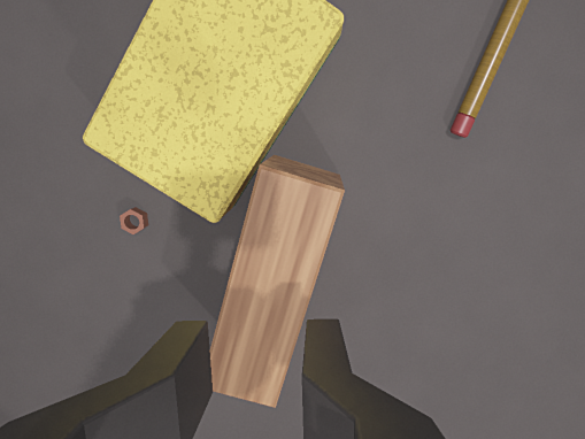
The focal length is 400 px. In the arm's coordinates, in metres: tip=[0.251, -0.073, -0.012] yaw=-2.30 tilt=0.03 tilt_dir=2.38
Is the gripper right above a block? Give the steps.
Block: pixel (272, 277)
Going straight down, the gripper lands at: (281, 275)
Offset right in the image ~ -0.004 m
Offset up in the image ~ -0.001 m
Image right, in the arm's axes = (cos(yaw), sin(yaw)) = (cos(-2.30), sin(-2.30)) = (-0.666, -0.746)
Image up, in the arm's axes = (-sin(yaw), cos(yaw)) = (0.746, -0.666)
Move = offset right * image right + offset up * image up = -0.004 * (-0.666, -0.746) + (-0.001) * (0.746, -0.666) = (0.002, 0.004) m
New position = tip + move = (0.251, -0.073) + (0.002, 0.004) = (0.253, -0.069) m
Length of the move = sqrt(0.002**2 + 0.004**2) = 0.004 m
Lined up (within 0.02 m)? 0.004 < 0.02, so yes
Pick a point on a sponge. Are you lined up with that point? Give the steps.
Sponge: pixel (213, 74)
Going straight down, the gripper lands at: (281, 275)
Offset right in the image ~ -0.029 m
Offset up in the image ~ 0.089 m
Image right, in the arm's axes = (cos(yaw), sin(yaw)) = (cos(-2.30), sin(-2.30)) = (-0.666, -0.746)
Image up, in the arm's axes = (-sin(yaw), cos(yaw)) = (0.746, -0.666)
Move = offset right * image right + offset up * image up = -0.029 * (-0.666, -0.746) + 0.089 * (0.746, -0.666) = (0.086, -0.038) m
New position = tip + move = (0.251, -0.073) + (0.086, -0.038) = (0.337, -0.111) m
Length of the move = sqrt(0.086**2 + (-0.038)**2) = 0.094 m
Lined up (within 0.02 m)? 0.094 >= 0.02, so no
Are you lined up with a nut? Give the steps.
Nut: pixel (129, 225)
Going straight down, the gripper lands at: (281, 275)
Offset right in the image ~ -0.093 m
Offset up in the image ~ 0.011 m
Image right, in the arm's axes = (cos(yaw), sin(yaw)) = (cos(-2.30), sin(-2.30)) = (-0.666, -0.746)
Image up, in the arm's axes = (-sin(yaw), cos(yaw)) = (0.746, -0.666)
Move = offset right * image right + offset up * image up = -0.093 * (-0.666, -0.746) + 0.011 * (0.746, -0.666) = (0.070, 0.062) m
New position = tip + move = (0.251, -0.073) + (0.070, 0.062) = (0.321, -0.011) m
Length of the move = sqrt(0.070**2 + 0.062**2) = 0.094 m
Lined up (within 0.02 m)? 0.094 >= 0.02, so no
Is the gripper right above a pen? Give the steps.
Pen: pixel (502, 35)
Going straight down, the gripper lands at: (281, 275)
Offset right in the image ~ 0.110 m
Offset up in the image ~ 0.109 m
Image right, in the arm's axes = (cos(yaw), sin(yaw)) = (cos(-2.30), sin(-2.30)) = (-0.666, -0.746)
Image up, in the arm's axes = (-sin(yaw), cos(yaw)) = (0.746, -0.666)
Move = offset right * image right + offset up * image up = 0.110 * (-0.666, -0.746) + 0.109 * (0.746, -0.666) = (0.008, -0.155) m
New position = tip + move = (0.251, -0.073) + (0.008, -0.155) = (0.259, -0.228) m
Length of the move = sqrt(0.008**2 + (-0.155)**2) = 0.155 m
Lined up (within 0.02 m)? 0.155 >= 0.02, so no
